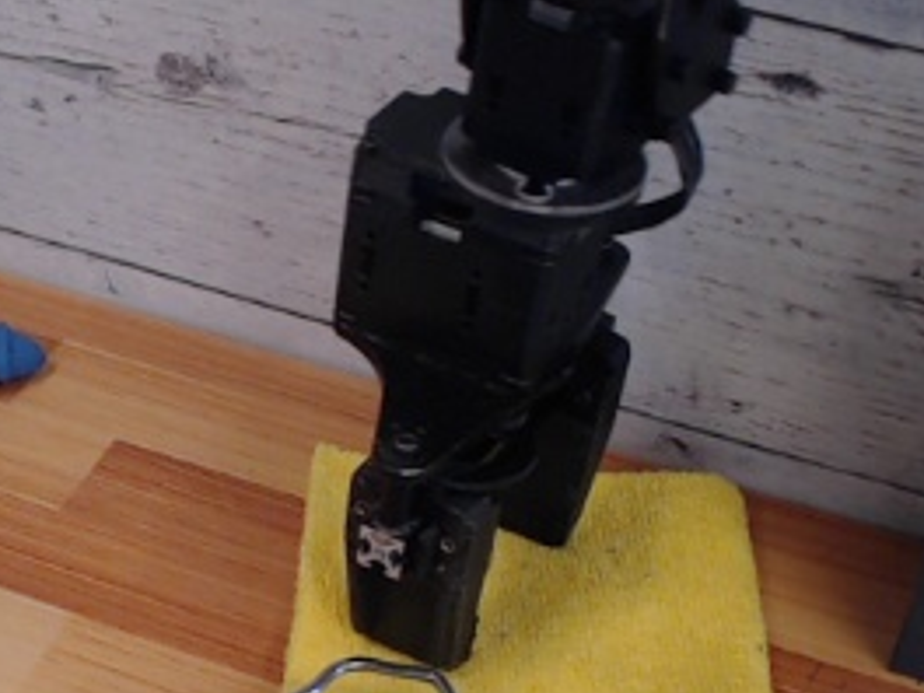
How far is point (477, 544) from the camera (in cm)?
43.8
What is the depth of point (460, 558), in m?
0.436
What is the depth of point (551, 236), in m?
0.412
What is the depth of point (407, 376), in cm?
43.9
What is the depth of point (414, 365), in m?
0.442
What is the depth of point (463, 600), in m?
0.446
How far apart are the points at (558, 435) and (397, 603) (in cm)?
6.3
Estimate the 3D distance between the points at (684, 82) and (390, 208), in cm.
6.2
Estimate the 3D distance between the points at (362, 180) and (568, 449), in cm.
9.3
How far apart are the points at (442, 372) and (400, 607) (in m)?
0.054
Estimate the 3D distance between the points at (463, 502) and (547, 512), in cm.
7.7
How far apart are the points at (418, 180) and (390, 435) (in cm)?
5.1
